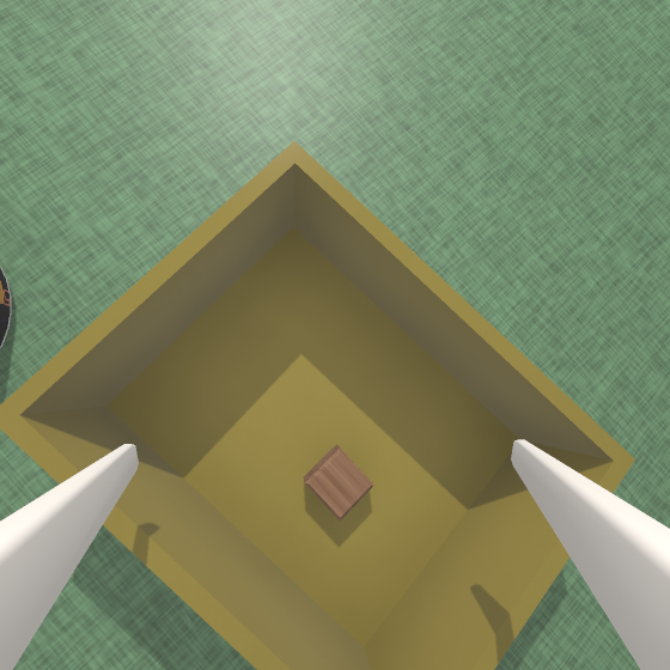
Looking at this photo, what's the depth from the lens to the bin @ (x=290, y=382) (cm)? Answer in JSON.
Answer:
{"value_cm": 17.9}
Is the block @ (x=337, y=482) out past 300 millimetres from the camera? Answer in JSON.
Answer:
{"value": false}
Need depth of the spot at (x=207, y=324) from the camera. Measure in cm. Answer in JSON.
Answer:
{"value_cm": 17.8}
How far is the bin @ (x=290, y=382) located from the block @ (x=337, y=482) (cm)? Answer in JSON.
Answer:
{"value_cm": 5.0}
